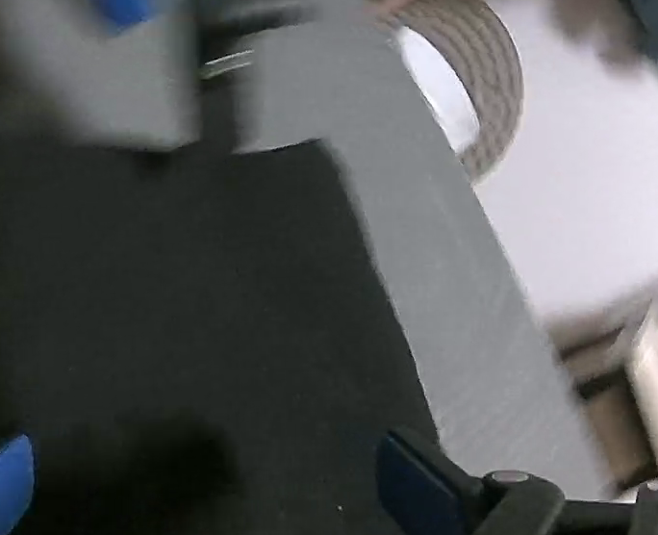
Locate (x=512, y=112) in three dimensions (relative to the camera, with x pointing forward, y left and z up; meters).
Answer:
(1.520, -0.411, 0.338)

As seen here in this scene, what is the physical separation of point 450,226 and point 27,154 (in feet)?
0.947

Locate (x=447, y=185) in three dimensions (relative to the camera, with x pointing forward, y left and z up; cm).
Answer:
(45.7, -7.8, 5.3)

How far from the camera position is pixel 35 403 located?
0.158 metres

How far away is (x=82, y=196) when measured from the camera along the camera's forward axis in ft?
0.635

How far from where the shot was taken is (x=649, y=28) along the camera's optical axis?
1220mm

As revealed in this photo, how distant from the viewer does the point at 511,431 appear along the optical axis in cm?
39.2

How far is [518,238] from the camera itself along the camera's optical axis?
62.11 inches

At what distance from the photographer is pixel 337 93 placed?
0.393 m

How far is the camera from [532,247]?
1.566m

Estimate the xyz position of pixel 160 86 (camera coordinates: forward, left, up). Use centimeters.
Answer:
(27.2, 6.6, 7.3)

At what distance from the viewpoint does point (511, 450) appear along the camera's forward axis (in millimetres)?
382

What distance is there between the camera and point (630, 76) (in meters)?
1.372

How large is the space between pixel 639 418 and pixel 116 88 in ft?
3.288
